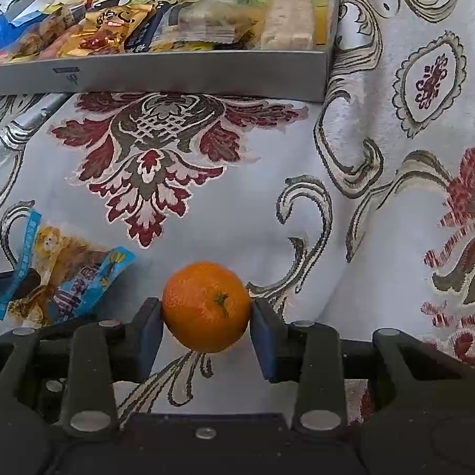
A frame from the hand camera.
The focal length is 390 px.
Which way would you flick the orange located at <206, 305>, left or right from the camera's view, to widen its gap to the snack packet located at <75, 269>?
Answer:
right
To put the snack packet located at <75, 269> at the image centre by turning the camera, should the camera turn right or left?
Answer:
left
